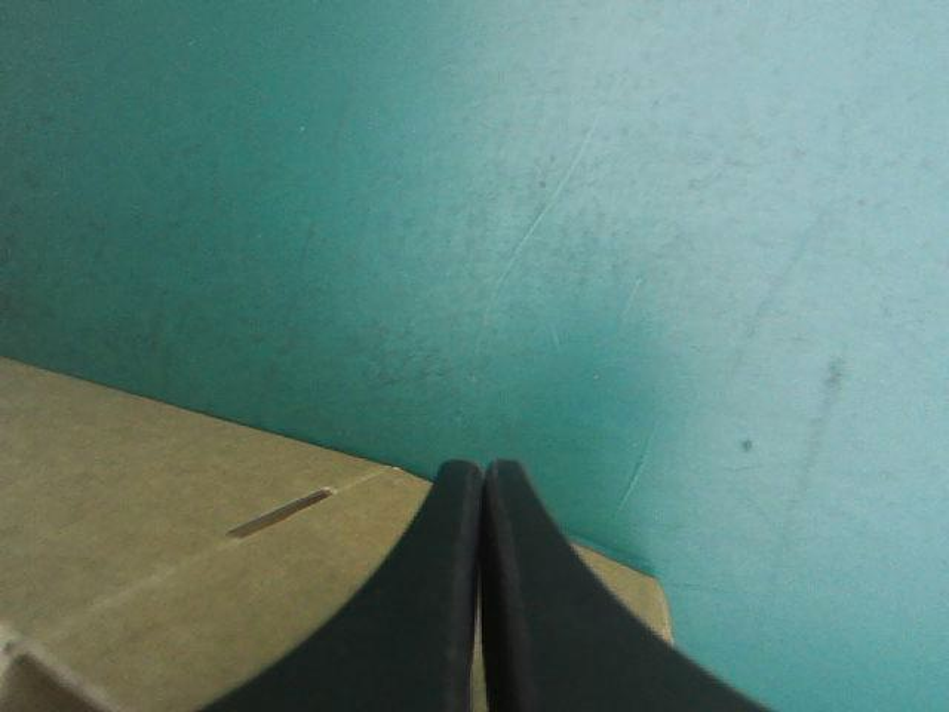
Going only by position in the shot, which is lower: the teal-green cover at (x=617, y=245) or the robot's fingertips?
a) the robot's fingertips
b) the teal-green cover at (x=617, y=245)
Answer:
a)
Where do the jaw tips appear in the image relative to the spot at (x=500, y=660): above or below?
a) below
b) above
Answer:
b)
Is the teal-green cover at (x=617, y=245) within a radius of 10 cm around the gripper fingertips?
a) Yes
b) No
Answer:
b)
